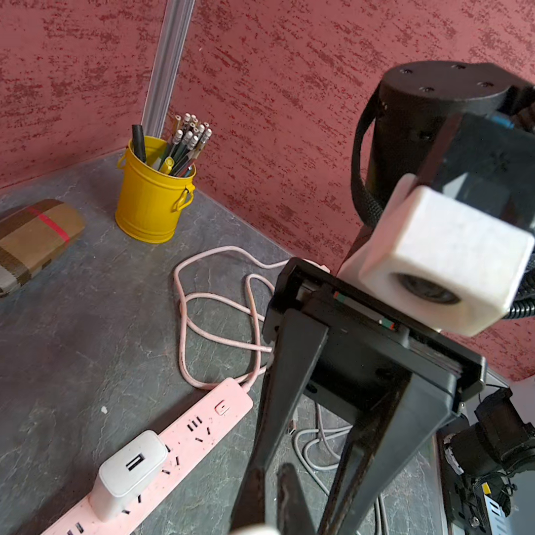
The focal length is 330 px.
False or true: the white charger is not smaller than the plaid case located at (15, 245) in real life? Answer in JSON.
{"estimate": "false"}
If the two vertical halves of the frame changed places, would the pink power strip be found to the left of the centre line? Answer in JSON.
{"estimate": "no"}
